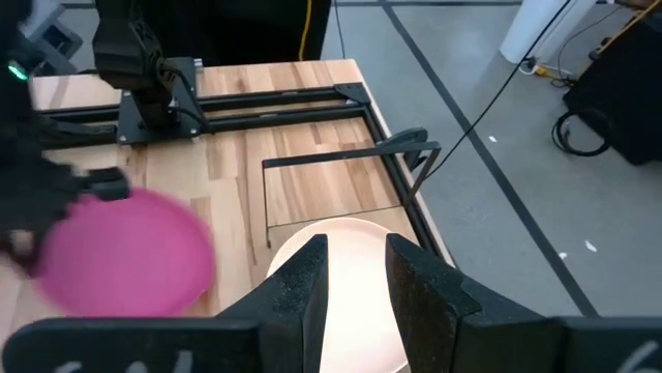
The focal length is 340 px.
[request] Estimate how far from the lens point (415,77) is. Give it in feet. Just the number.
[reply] 7.6
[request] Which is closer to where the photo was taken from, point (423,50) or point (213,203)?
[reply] point (213,203)
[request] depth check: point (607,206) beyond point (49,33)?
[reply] yes
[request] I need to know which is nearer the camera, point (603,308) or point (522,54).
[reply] point (603,308)
